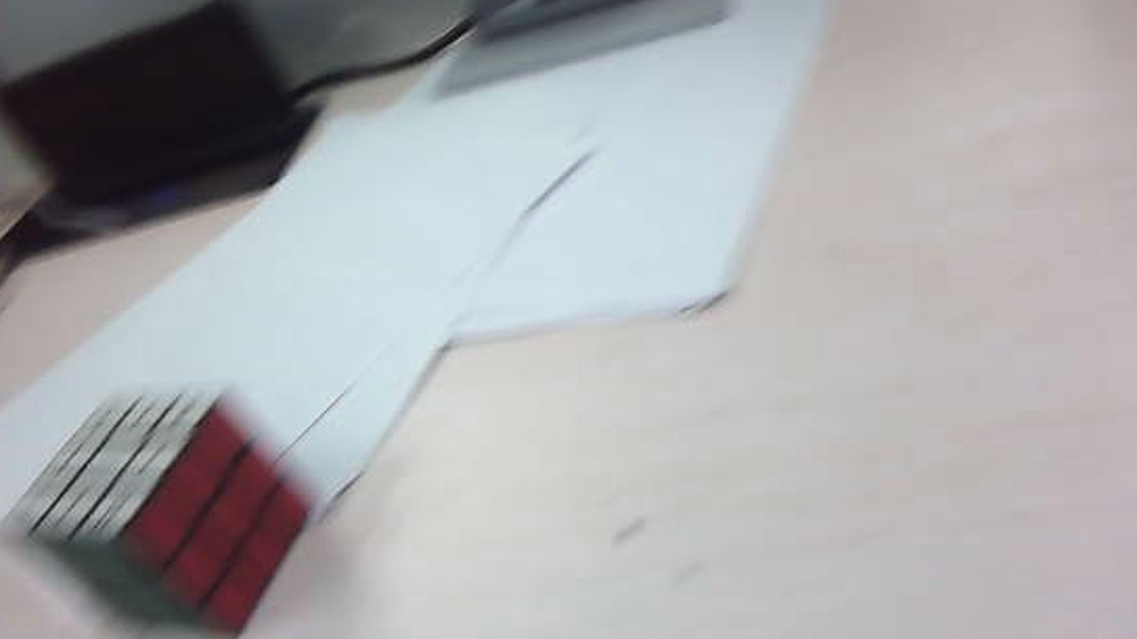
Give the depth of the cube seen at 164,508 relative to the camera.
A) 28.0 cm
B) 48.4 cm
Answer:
A)
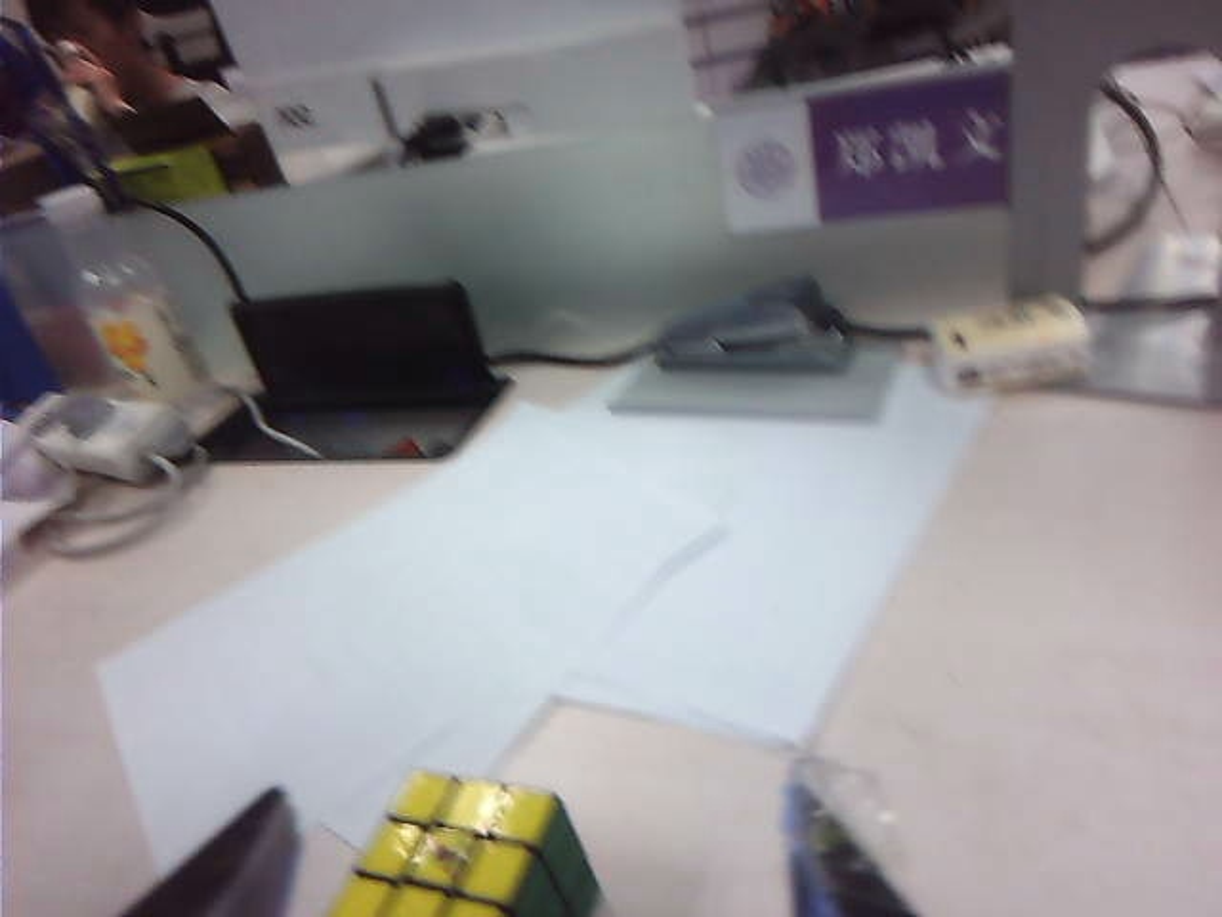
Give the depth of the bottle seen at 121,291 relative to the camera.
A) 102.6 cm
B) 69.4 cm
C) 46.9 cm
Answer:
B)
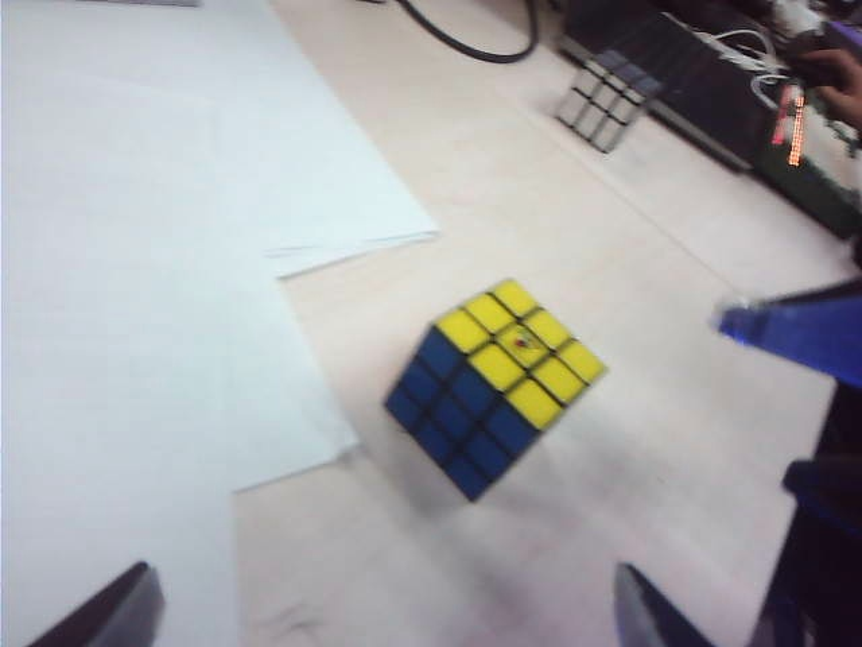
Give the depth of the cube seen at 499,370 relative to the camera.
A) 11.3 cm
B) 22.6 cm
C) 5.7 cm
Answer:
B)
